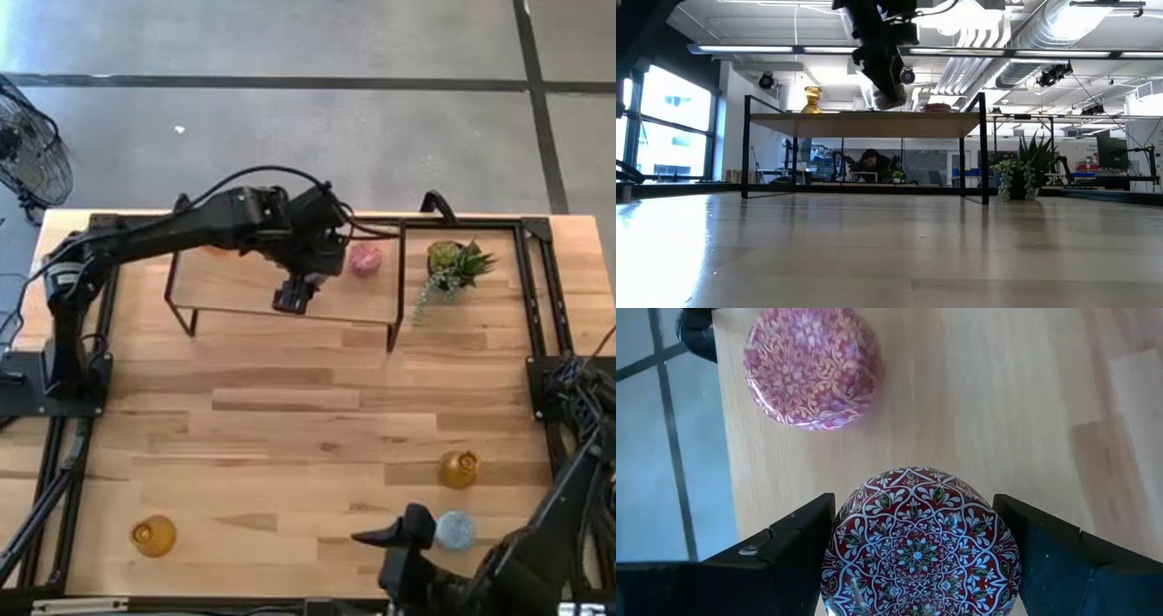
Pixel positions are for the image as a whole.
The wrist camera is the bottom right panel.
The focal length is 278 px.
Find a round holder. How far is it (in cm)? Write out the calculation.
Position in the image: (920, 543)
Opposite edges: (830, 541), (1015, 541)
Apparent span = 1015 - 830 = 185 px
True span: about 5.7 cm
Depth = focal length * true span / apparent span = 278 * 5.7 / 185 = 8.6 cm
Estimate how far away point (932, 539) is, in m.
0.084
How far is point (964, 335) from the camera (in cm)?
28.2
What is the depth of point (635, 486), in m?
1.578
